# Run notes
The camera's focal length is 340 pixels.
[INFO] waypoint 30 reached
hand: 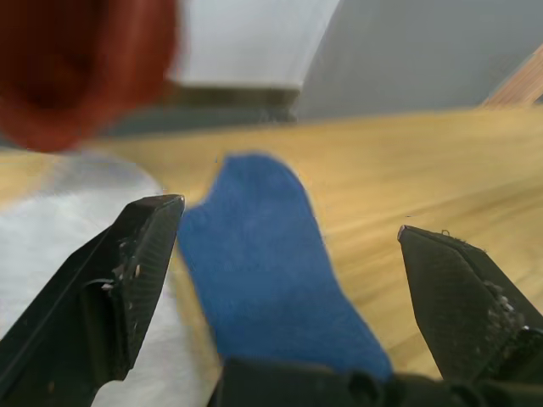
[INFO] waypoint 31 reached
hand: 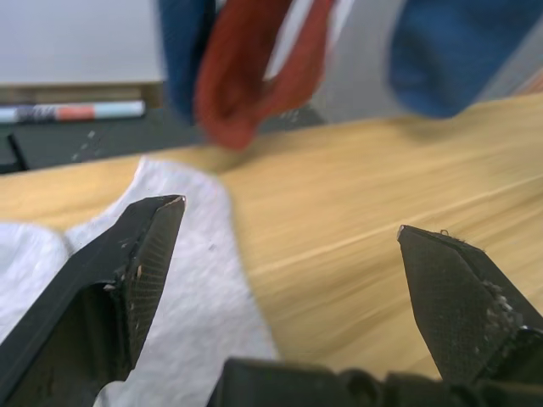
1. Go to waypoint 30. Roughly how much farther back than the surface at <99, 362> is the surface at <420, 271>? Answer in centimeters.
Subtracting the depth of the surface at <99, 362> from that of the surface at <420, 271> gives 2.8 centimetres.
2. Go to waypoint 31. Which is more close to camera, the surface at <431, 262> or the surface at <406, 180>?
When the surface at <431, 262> and the surface at <406, 180> are compared by distance to the camera, the closer is the surface at <431, 262>.
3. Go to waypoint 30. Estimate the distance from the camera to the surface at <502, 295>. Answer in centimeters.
The distance between the lens and the surface at <502, 295> is 6.5 centimetres.
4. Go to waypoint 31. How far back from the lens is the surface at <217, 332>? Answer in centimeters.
The scene depth at the surface at <217, 332> is 19.8 centimetres.
